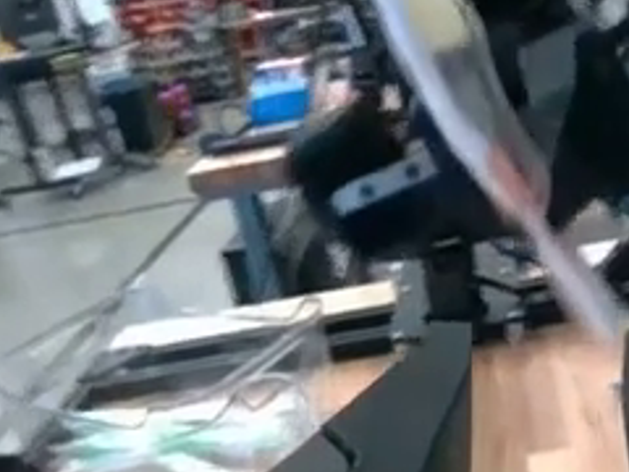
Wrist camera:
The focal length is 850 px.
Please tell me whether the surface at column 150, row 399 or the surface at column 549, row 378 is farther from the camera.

surface at column 150, row 399

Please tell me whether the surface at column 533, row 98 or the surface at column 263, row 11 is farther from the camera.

surface at column 263, row 11

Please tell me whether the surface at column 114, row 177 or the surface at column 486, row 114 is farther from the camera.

surface at column 114, row 177

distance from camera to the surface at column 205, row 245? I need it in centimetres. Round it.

421

